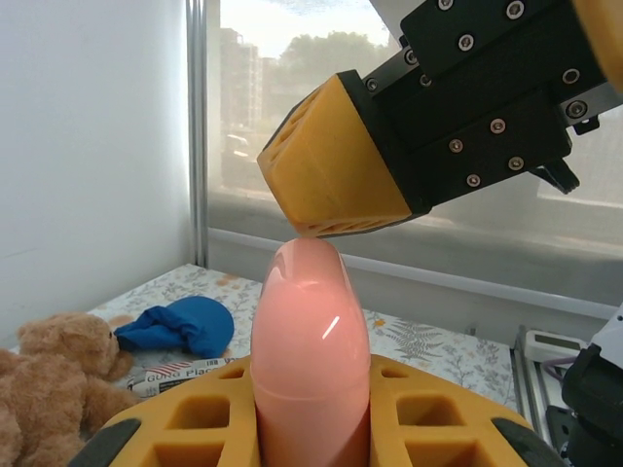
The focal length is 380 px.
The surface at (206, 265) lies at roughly 38.1 in from the camera.
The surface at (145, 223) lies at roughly 32.5 in from the camera.
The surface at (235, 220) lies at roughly 38.1 in from the camera.
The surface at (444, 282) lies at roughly 31.3 in from the camera.
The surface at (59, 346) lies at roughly 17.7 in from the camera.
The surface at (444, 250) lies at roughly 31.0 in from the camera.
